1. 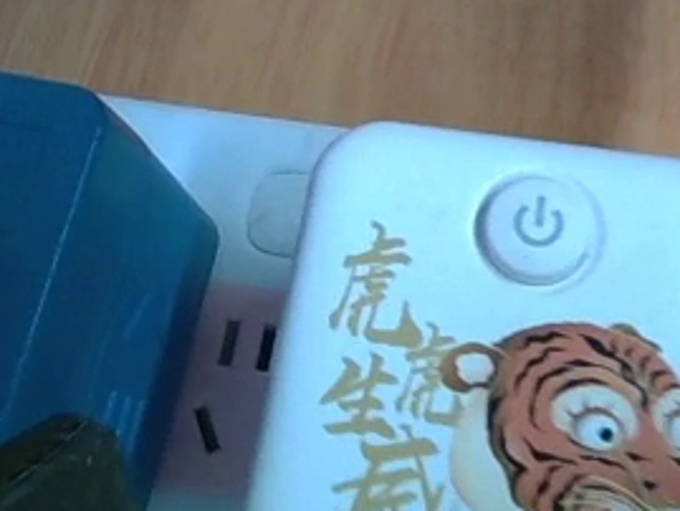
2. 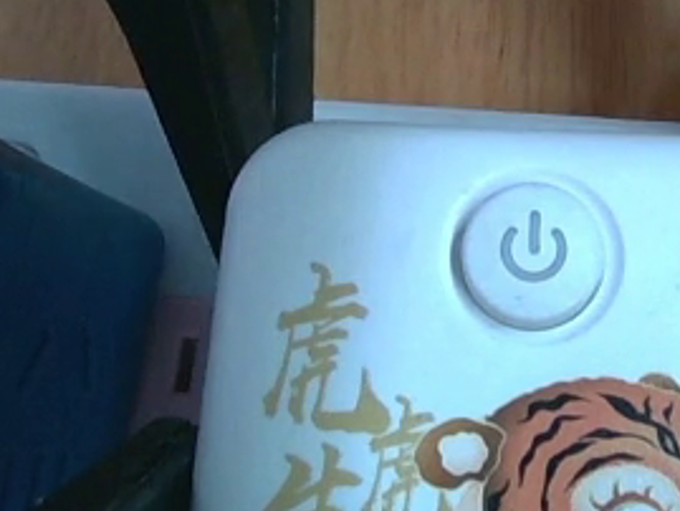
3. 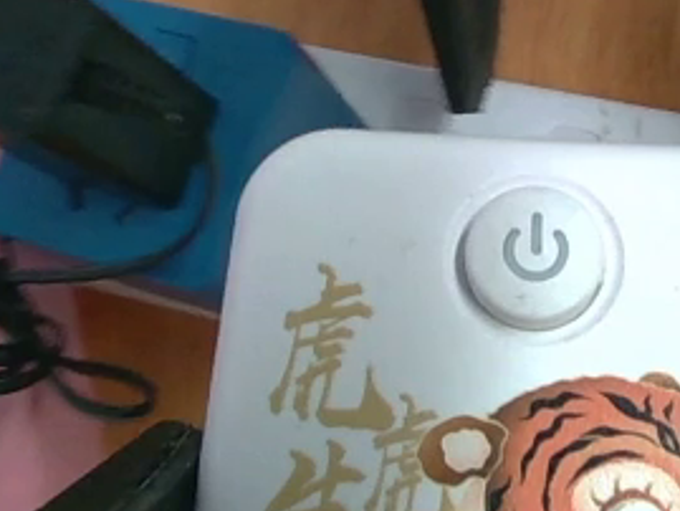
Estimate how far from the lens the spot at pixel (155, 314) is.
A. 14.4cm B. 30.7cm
B.
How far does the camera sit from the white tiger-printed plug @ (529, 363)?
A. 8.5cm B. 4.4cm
A.
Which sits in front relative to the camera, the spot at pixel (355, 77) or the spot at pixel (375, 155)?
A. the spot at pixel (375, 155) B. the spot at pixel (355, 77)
A.
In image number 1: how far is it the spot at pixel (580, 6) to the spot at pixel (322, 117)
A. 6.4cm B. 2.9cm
A.
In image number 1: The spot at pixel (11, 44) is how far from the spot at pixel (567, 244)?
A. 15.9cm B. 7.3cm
A.
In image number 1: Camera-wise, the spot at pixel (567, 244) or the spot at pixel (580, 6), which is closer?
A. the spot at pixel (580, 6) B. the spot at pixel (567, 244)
B.
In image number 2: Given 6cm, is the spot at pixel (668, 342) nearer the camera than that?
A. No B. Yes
A.
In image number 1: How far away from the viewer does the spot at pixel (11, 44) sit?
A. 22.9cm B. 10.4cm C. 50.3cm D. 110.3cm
A.
